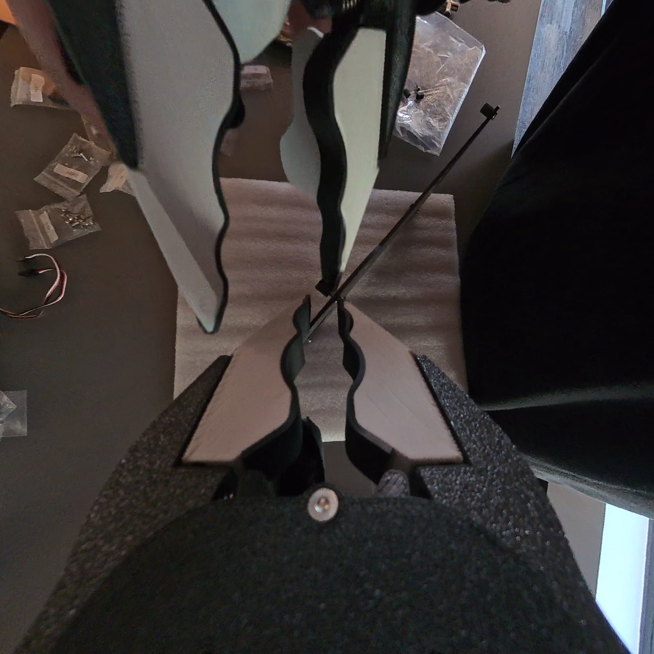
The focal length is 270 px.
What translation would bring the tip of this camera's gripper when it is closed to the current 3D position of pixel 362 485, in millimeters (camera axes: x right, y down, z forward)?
(37, 181, 134)

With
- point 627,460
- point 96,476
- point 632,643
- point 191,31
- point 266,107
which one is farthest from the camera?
point 632,643

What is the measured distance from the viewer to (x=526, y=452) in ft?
0.873

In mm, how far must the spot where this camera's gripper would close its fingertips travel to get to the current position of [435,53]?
423

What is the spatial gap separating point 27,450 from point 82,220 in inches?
8.61

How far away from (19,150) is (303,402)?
37.7cm

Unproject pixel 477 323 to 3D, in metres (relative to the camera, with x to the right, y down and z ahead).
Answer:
(0.165, -0.004, 0.301)

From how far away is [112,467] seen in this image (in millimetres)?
254

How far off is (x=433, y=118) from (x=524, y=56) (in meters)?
0.185

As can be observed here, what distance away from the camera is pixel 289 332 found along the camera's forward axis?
0.105 m

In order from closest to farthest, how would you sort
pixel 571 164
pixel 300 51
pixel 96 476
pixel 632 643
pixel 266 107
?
1. pixel 300 51
2. pixel 571 164
3. pixel 96 476
4. pixel 266 107
5. pixel 632 643

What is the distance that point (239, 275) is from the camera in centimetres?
28.8

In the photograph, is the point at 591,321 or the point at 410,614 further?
the point at 591,321

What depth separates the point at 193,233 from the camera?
0.086 metres

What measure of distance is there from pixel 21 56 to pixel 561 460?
2.110 feet

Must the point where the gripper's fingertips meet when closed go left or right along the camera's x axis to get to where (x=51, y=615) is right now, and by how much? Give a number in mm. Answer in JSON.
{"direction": "left", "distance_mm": 42}

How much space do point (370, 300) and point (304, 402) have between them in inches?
5.17

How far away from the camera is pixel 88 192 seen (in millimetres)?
277

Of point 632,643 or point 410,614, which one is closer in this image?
point 410,614

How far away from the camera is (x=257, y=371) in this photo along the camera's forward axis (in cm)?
8.7

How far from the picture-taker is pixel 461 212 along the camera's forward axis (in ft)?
1.113

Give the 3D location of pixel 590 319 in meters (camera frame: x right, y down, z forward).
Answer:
(0.183, -0.005, 0.190)

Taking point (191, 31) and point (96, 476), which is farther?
point (96, 476)

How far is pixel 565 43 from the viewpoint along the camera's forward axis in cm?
186.3

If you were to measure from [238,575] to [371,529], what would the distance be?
0.074 feet

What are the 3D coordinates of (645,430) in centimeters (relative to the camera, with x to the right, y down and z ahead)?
(19.6, 6.4, 16.9)

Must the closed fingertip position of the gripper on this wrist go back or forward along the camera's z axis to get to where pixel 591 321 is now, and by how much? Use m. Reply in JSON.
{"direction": "forward", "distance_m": 0.036}
